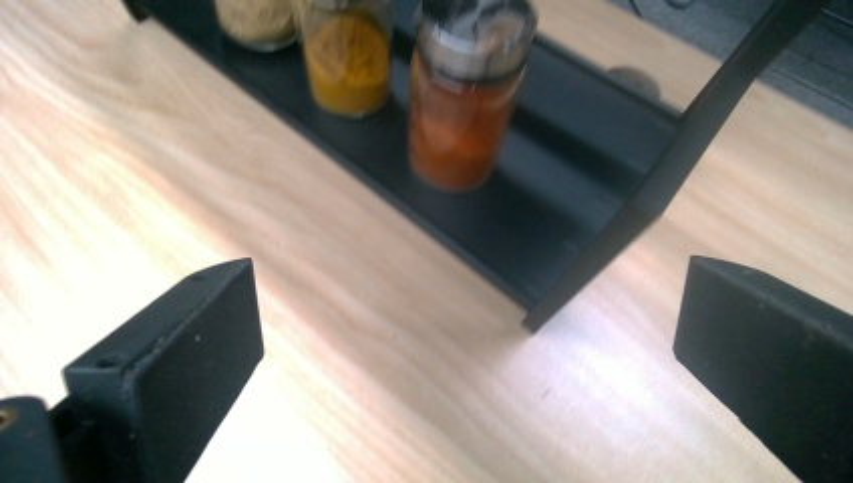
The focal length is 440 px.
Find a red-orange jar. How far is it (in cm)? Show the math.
Position in the image: (463, 99)
Opposite edges: (411, 83), (514, 100)
Size in the image = √((514 − 411)² + (100 − 83)²) = 104 px
Physical size ≈ 5.9 cm
Distance = focal length × physical size ÷ size in the image = 440 × 5.9 ÷ 104 = 25.0 cm
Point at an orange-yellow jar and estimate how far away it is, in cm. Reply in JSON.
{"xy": [347, 55], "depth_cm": 28.2}
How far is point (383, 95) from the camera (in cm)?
31.9
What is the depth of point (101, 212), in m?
0.269
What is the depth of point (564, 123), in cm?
32.8
